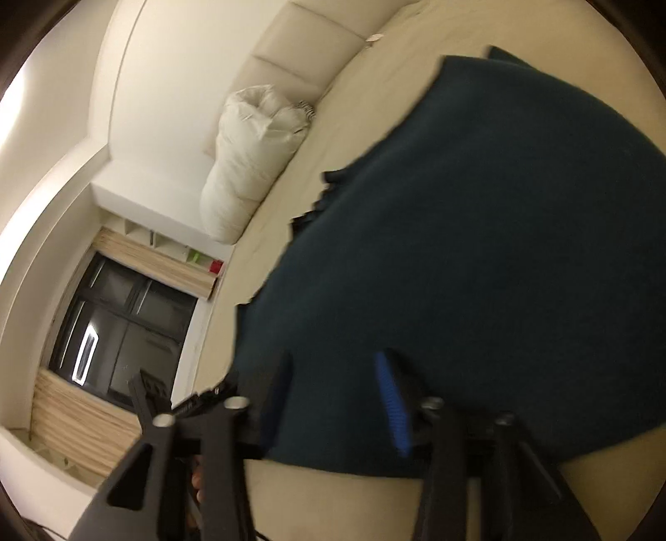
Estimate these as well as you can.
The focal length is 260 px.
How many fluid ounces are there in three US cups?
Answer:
Three US cups is 24 US fluid ounces, since each cup holds 8.
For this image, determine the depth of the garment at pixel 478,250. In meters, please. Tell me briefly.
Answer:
The garment at pixel 478,250 is at a depth of 0.102 m.
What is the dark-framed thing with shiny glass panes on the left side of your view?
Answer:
A window
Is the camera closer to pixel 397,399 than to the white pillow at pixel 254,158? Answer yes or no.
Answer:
Yes.
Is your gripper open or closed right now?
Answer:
My gripper is open, with a wide gap between its two fingers.
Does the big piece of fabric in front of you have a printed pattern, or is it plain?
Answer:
It looks plain, with no printed pattern to be seen.
